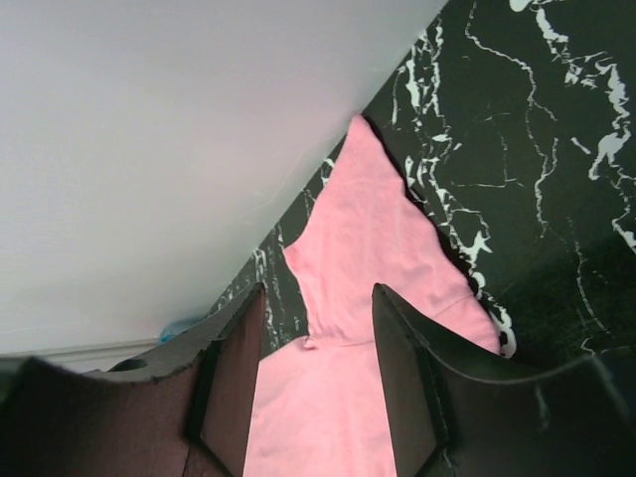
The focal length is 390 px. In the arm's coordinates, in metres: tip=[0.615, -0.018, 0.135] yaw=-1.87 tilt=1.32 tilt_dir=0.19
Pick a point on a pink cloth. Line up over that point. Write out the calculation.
Pink cloth: at (319, 417)
Going straight down, the gripper lands at: (515, 293)
Error right in the picture ≈ -0.229 m
Error up in the picture ≈ -0.118 m
Picture right, in the arm's axes = (cos(yaw), sin(yaw)) = (cos(-1.87), sin(-1.87)) = (-0.295, -0.956)
Picture up, in the arm's axes = (-sin(yaw), cos(yaw)) = (0.956, -0.295)
Move = error right × picture right + error up × picture up = -0.229 × (-0.295, -0.956) + (-0.118) × (0.956, -0.295) = (-0.045, 0.254) m
New position = tip + move = (0.615, -0.018) + (-0.045, 0.254) = (0.570, 0.236) m
Distance to move = √((-0.045)² + 0.254²) = 0.258 m
Already lined up (within 0.02 m)? 0.258 ≥ 0.02, so no
